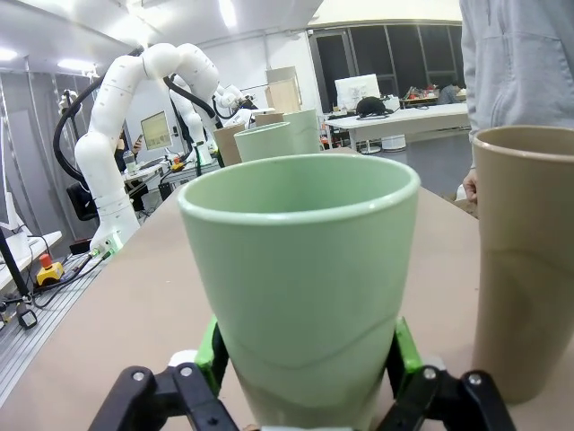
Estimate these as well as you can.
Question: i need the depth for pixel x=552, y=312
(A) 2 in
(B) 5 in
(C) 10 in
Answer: B

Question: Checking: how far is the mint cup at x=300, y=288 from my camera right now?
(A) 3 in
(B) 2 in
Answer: A

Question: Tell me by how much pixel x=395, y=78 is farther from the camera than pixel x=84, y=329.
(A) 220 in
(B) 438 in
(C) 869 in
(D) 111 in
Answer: A

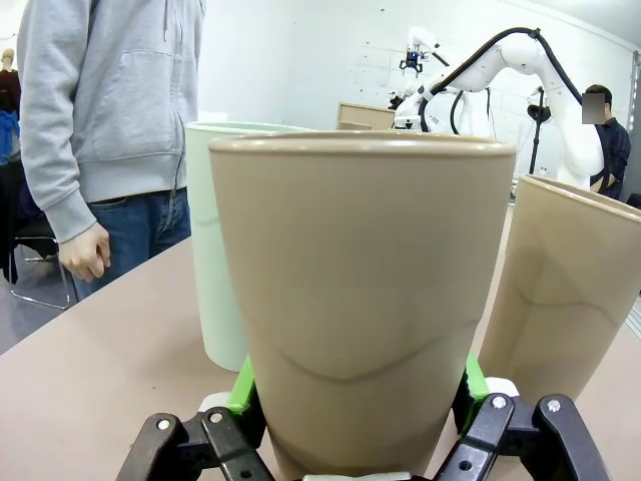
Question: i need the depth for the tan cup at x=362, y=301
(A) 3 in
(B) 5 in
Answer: A

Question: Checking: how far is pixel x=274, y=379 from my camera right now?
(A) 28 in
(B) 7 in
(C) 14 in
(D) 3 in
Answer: D

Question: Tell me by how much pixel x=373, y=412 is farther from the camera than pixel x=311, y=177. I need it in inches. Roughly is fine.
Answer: 1 in.

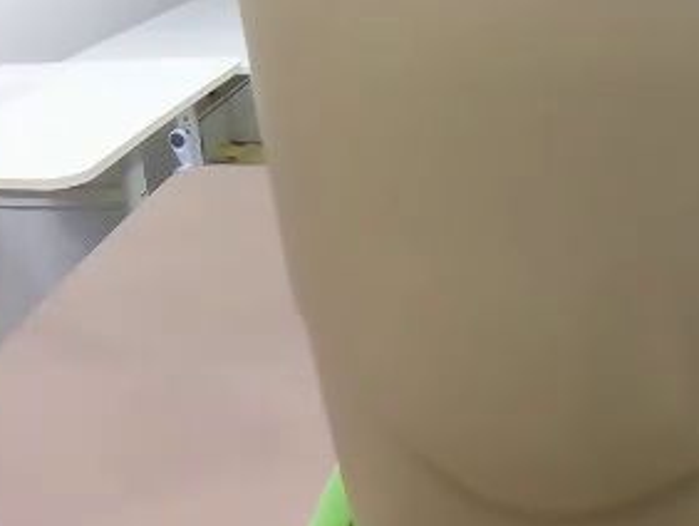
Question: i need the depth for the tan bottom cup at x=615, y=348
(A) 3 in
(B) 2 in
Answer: A

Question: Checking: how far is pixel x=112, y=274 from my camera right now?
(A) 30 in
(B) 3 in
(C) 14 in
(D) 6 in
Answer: A

